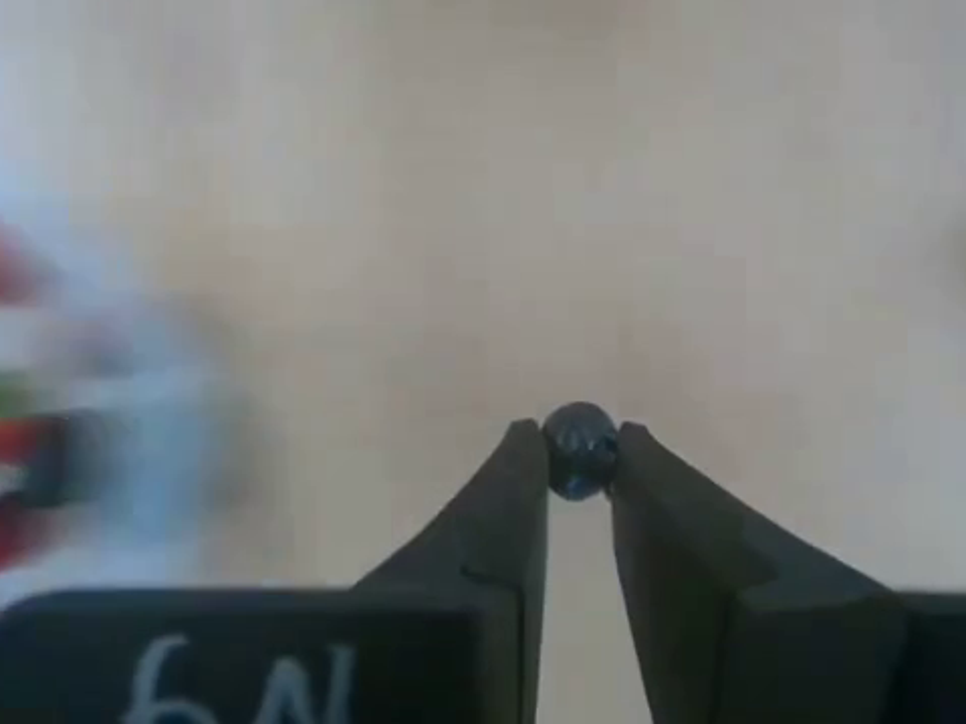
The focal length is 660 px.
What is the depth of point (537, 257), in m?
0.196
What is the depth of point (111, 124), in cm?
21.6
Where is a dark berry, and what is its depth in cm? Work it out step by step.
Position in the image: (579, 450)
Edges: (576, 404), (589, 494)
Span in pixels = √((589 - 576)² + (494 - 404)²) = 91 px
Actual span ≈ 1.5 cm
Distance from the camera = focal length · actual span / span in pixels = 660 · 1.5 / 91 = 10.9 cm
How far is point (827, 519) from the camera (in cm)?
18.2
